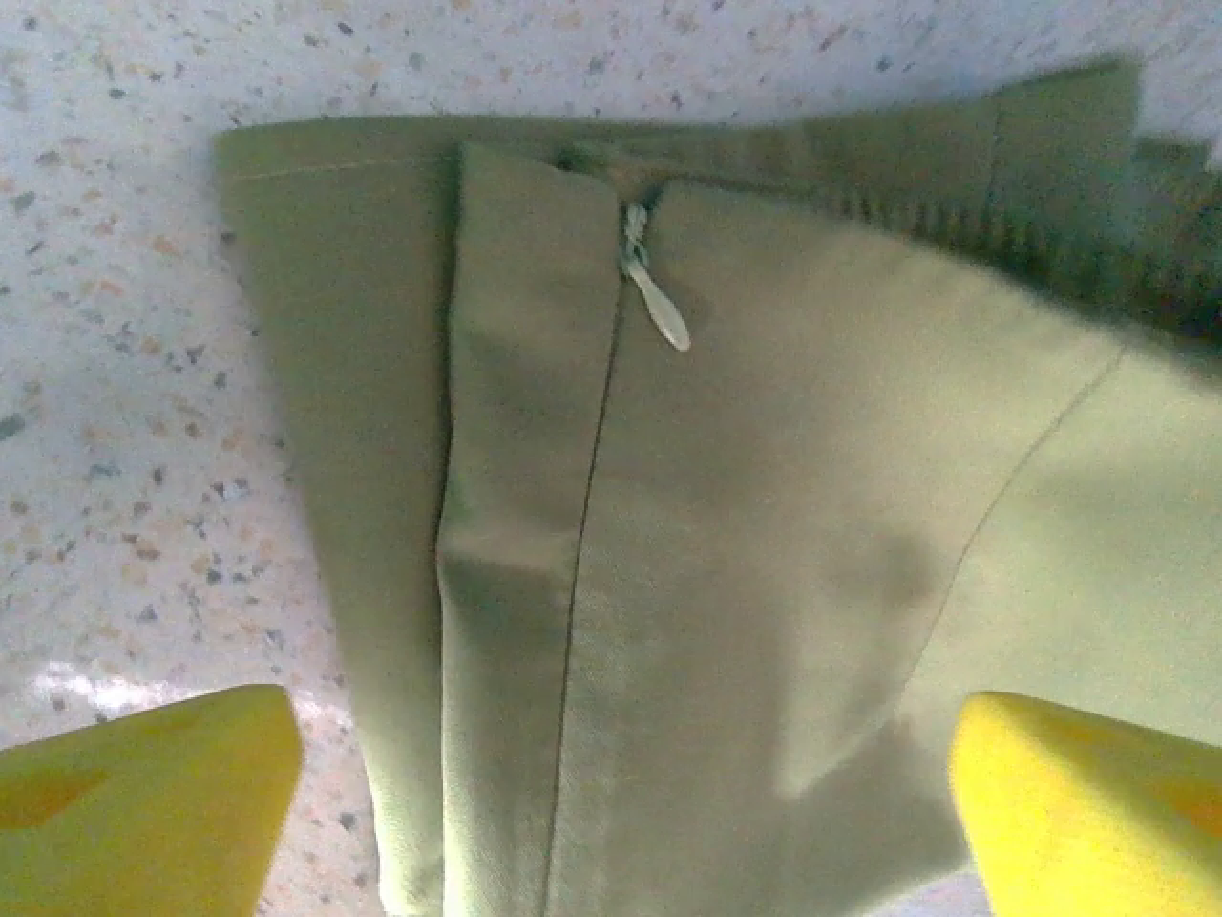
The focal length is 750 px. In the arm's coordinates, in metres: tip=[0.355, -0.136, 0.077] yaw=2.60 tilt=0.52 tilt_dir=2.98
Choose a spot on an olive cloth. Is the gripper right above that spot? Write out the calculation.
Olive cloth: at (680, 640)
Where the gripper would land: (510, 597)
Gap right in the picture ≈ 0.031 m
Gap up in the picture ≈ -0.015 m
Picture right, in the arm's axes = (cos(yaw), sin(yaw)) = (cos(2.60), sin(2.60)) = (-0.857, 0.516)
Picture up, in the arm's axes = (-sin(yaw), cos(yaw)) = (-0.516, -0.857)
Move = gap right · picture right + gap up · picture up = 0.031 · (-0.857, 0.516) + (-0.015) · (-0.516, -0.857) = (-0.019, 0.029) m
Goal = tip + move = (0.355, -0.136) + (-0.019, 0.029) = (0.336, -0.107) m
Distance to move = √((-0.019)² + 0.029²) = 0.035 m
Lined up (within 0.02 m)? 0.035 ≥ 0.02, so no
